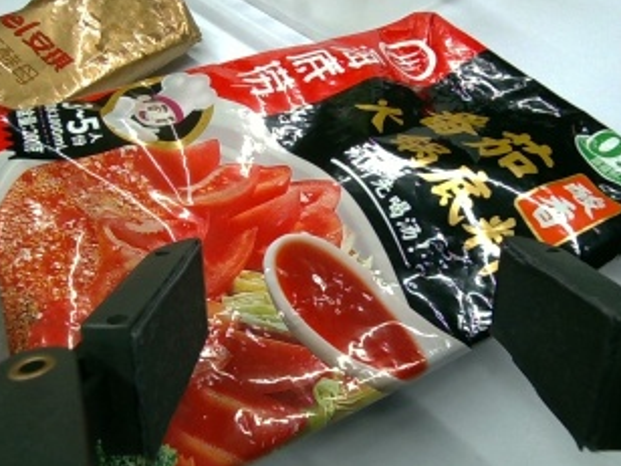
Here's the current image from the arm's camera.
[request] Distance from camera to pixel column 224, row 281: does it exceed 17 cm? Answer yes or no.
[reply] No
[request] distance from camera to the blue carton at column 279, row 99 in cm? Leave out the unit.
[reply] Not in the image
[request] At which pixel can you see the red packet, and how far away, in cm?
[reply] column 309, row 204, 12.8 cm
